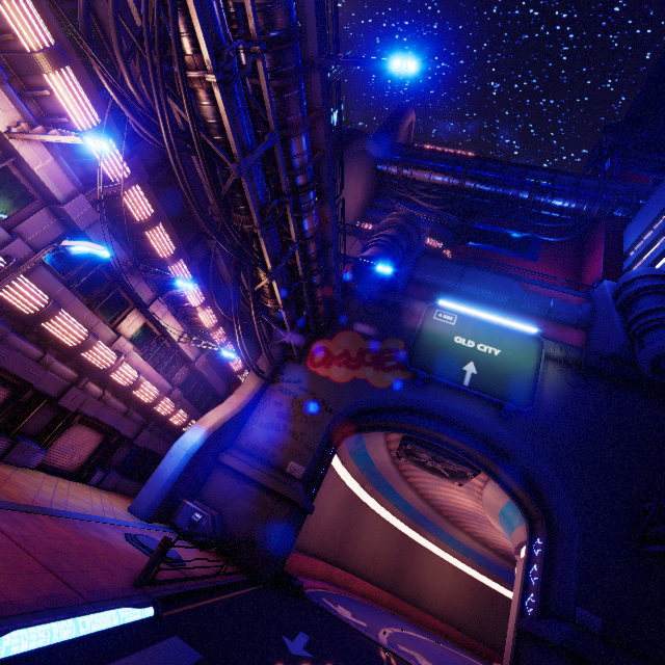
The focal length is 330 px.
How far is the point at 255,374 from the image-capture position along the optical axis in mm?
19812

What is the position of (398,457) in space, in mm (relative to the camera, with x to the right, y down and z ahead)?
(5659, 10738, 28516)

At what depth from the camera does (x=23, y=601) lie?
501 cm

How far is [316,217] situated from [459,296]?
15.8m

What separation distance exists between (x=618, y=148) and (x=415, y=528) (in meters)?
55.2

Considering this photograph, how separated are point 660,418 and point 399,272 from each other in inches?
670

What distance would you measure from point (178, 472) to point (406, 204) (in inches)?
1692

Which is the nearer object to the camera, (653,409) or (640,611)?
(640,611)

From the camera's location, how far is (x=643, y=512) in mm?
16172

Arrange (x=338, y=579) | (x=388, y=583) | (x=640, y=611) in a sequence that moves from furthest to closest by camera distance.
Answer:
(x=388, y=583) → (x=338, y=579) → (x=640, y=611)

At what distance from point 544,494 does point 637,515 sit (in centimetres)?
380

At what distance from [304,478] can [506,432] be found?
11578mm

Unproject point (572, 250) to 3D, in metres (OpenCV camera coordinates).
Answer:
(29.22, -9.95, 40.56)

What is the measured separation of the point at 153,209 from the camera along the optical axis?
12742mm

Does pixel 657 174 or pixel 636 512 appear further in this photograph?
pixel 657 174

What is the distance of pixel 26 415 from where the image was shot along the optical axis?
38.8ft

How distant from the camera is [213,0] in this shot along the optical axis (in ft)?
27.6

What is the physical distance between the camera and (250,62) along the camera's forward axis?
9.80 meters

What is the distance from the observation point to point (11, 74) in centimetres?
859

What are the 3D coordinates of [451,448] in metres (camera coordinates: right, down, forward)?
(8.19, 7.98, 22.89)

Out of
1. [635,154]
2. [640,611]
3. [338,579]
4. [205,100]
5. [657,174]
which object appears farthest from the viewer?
[635,154]

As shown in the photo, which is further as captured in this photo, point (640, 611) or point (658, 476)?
point (658, 476)

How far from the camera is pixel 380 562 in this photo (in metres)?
37.5
